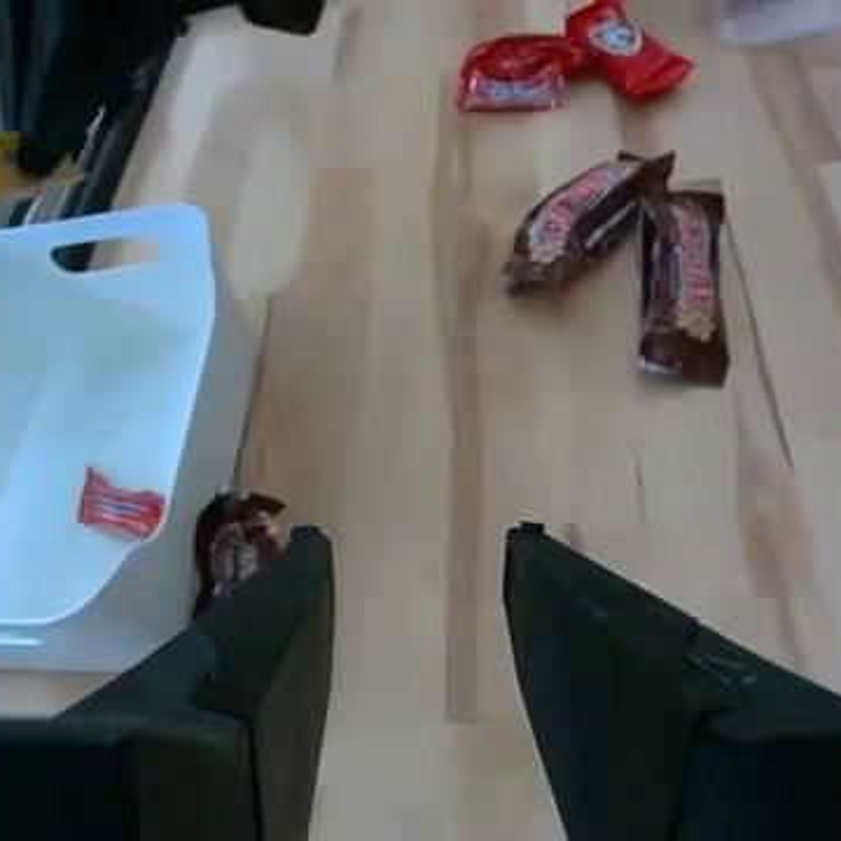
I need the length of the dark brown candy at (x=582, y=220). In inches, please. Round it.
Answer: 4
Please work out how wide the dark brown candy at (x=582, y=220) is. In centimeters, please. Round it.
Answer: 4
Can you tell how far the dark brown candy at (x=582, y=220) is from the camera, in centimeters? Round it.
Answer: 35
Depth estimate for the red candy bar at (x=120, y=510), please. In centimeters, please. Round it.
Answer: 34
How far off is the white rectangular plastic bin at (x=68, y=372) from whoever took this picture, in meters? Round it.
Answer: 0.41
